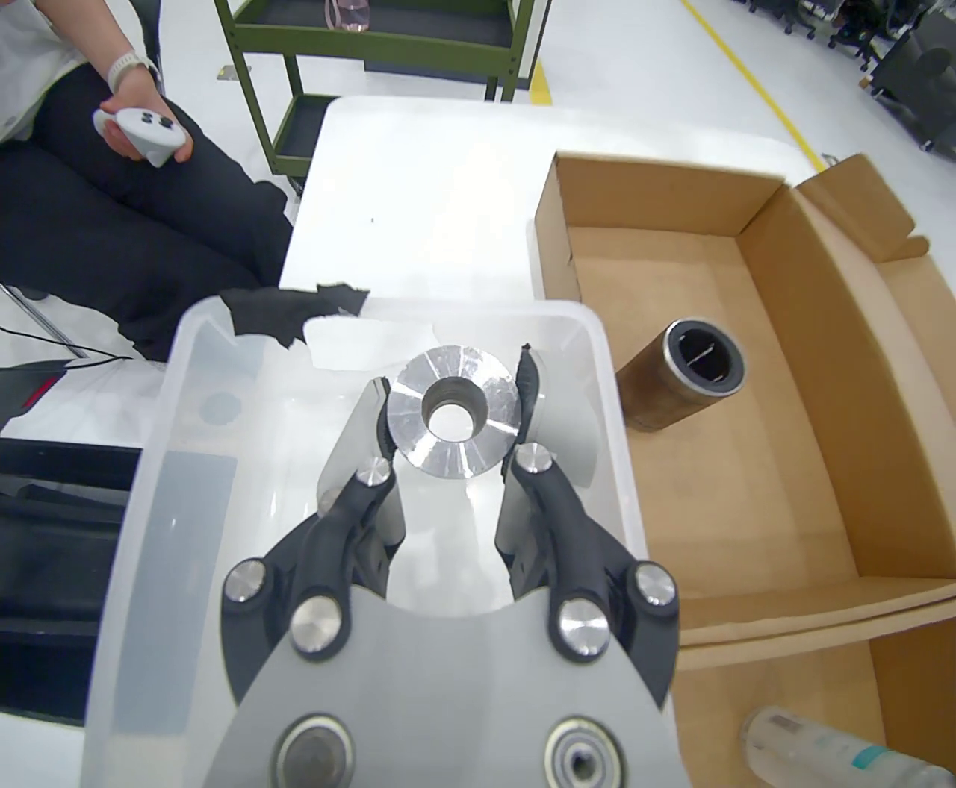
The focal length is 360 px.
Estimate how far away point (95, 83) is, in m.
0.394
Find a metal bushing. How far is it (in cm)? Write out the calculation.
Position in the image: (496, 401)
Opposite edges: (453, 345), (453, 478)
Span in pixels = 478 - 345 = 133 px
Real span ≈ 4.2 cm
Distance = focal length × real span / span in pixels = 360 × 4.2 / 133 = 11.4 cm
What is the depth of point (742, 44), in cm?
203.2
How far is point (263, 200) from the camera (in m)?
0.509
